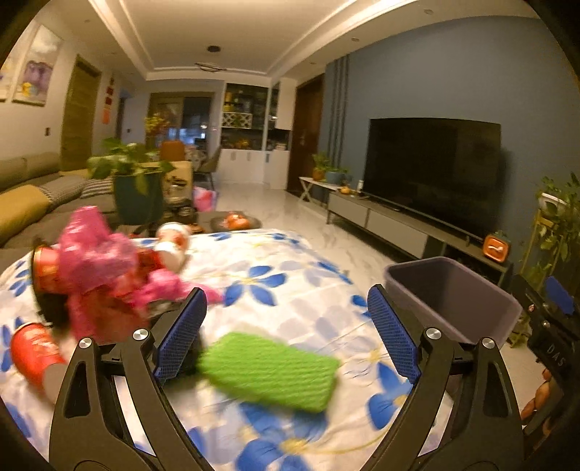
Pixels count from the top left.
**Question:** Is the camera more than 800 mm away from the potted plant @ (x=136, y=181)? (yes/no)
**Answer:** no

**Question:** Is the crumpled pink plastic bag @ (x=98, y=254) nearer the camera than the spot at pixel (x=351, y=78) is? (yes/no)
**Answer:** yes

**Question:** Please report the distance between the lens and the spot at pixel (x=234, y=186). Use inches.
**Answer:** The spot at pixel (x=234, y=186) appears at a camera distance of 176.7 in.

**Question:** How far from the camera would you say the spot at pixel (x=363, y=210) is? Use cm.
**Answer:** Measured from the camera, the spot at pixel (x=363, y=210) is 199.2 cm away.

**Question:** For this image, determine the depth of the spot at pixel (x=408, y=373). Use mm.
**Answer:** The spot at pixel (x=408, y=373) lies at roughly 60 mm from the camera.

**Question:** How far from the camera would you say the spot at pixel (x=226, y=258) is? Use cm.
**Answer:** The z-distance from the camera to the spot at pixel (x=226, y=258) is 39.1 cm.

